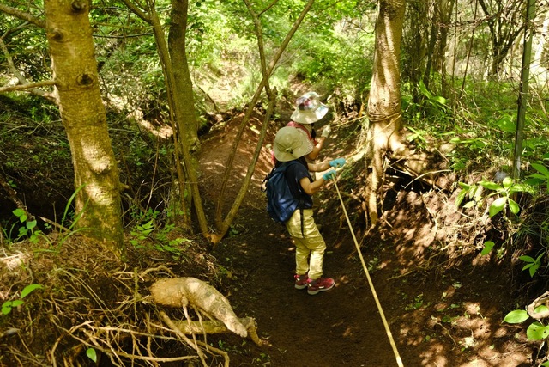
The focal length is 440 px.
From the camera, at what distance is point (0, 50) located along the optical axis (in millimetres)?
6219

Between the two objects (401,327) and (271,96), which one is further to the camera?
(271,96)

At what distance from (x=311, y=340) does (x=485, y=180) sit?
8.20 feet

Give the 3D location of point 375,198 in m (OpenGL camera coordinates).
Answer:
(1.37, -0.20, -5.96)

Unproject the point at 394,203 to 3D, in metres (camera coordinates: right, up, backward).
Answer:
(1.68, -0.28, -6.13)

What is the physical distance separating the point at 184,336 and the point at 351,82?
8.95 meters

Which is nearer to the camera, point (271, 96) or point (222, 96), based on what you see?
point (271, 96)

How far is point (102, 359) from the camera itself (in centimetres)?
317

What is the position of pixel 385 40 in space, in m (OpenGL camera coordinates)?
(1.44, 1.84, -5.67)

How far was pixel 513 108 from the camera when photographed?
551 cm

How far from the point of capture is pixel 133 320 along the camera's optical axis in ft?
10.6

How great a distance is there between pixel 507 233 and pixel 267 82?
327 cm

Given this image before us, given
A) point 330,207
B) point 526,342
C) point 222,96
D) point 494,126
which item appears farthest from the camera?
point 222,96

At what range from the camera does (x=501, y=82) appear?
507 cm

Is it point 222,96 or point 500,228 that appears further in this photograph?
point 222,96

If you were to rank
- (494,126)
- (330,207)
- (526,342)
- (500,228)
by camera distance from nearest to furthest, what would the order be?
(526,342)
(500,228)
(494,126)
(330,207)

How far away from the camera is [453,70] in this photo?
5.98 metres

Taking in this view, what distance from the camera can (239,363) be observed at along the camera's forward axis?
410cm

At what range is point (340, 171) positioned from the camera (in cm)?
769

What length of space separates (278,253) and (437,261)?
2.59m

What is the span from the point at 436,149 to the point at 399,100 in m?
0.83

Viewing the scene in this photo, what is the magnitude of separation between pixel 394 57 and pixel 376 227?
227 centimetres

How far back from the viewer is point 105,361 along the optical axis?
3.19 m
